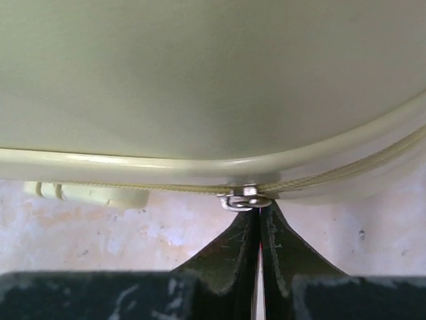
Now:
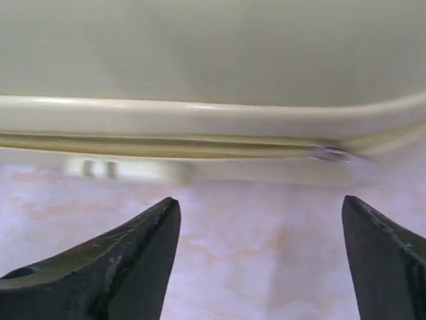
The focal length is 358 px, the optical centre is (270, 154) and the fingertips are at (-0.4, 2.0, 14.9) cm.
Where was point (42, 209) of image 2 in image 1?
[51, 216]
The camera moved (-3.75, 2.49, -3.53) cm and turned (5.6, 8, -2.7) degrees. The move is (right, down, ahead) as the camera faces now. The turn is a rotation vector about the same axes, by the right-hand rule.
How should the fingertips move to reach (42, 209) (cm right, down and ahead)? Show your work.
Same point in image 1: (51, 216)
Lens distortion: small
Corrected for the turn = (51, 216) rotated by (-5.6, -8, 2.7) degrees = (-35, 248)
Parallax in x = -35 - 42 = -77 px
Pixels from centre = -35 - 270 = -305 px
Depth = (focal length * move right - pixels from centre * move ahead) / parallax = (358 * (-3.75) - (-305) * (-3.53)) / (-77) = (-1342.5 - 1076.65) / (-77) = -2419.15 / (-77) = 31.4 cm
Right of the camera ~ -20.2 cm
Down from the camera ~ 4.9 cm
From the fingertips = (right, down, depth) - fingertips = (-20.2, 4.9, 31.4) - (-0.4, 2.0, 14.9) = (-19.8, 2.9, 16.5) cm
Is that point where the fingertips would close? no
